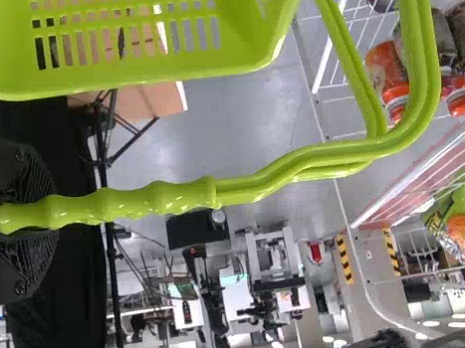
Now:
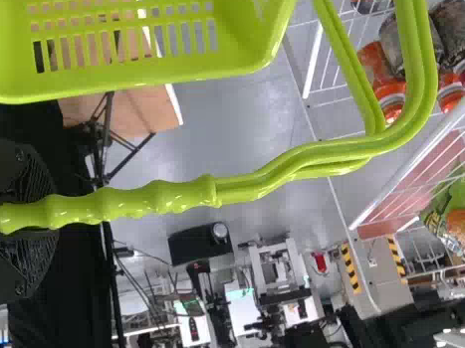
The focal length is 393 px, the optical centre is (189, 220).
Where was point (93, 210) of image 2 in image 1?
moved
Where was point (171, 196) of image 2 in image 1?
moved
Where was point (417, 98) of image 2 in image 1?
moved
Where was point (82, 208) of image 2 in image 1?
moved
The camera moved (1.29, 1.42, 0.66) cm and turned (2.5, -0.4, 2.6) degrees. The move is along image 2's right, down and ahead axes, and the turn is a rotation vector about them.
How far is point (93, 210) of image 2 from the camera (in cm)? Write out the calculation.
Match in image 1: it moved, so can't triangulate
Depth ≈ 15.4 cm
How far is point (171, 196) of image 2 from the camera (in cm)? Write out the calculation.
Match in image 1: it moved, so can't triangulate
Depth ≈ 15.9 cm
